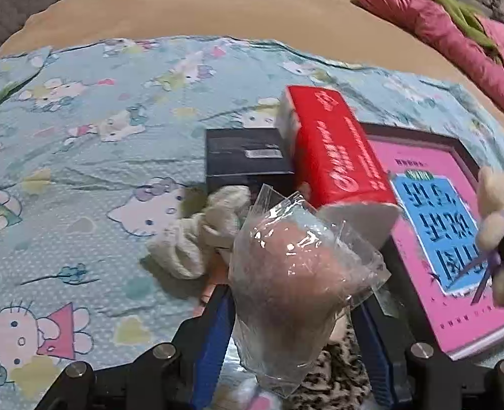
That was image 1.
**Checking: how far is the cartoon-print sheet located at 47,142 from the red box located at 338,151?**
roughly 0.344 meters

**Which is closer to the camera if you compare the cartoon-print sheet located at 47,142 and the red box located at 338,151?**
the red box

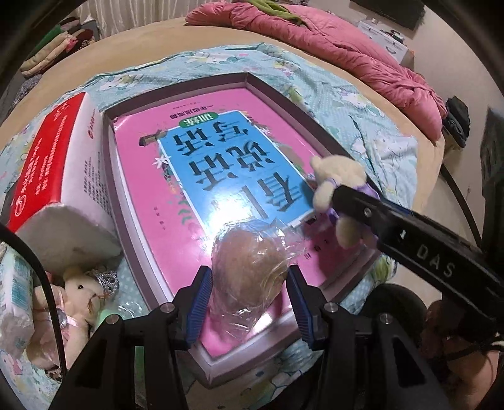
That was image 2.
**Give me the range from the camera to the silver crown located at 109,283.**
roughly 0.119 meters

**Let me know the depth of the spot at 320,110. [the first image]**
roughly 0.288 meters

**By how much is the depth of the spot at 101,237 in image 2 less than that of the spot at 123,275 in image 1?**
0.132 meters

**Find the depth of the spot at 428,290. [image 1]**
roughly 0.256 meters

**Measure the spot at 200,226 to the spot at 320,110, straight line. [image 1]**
roughly 0.164 meters

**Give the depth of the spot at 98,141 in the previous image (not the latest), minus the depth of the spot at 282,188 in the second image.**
0.154 meters

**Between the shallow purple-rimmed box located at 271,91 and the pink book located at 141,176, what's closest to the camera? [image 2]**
the pink book

